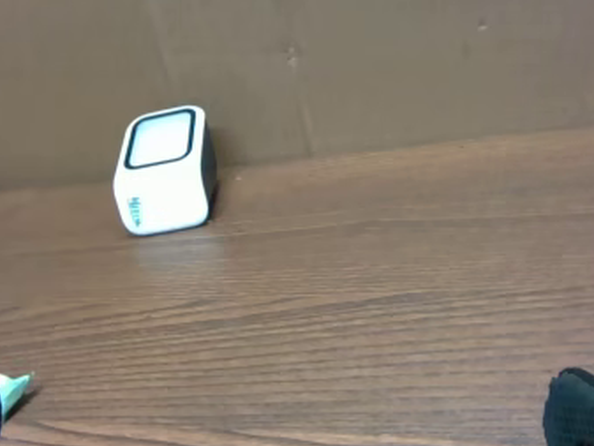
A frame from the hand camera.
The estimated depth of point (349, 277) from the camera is 44 centimeters.
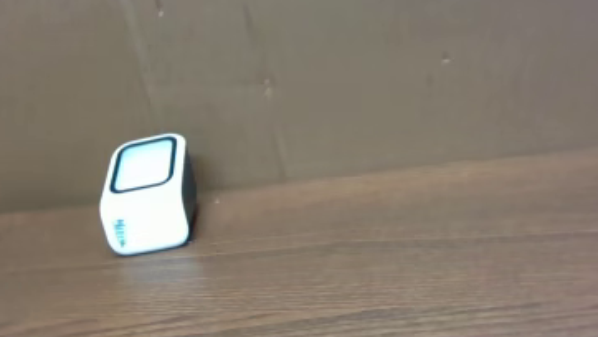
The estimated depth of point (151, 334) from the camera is 42 centimeters.
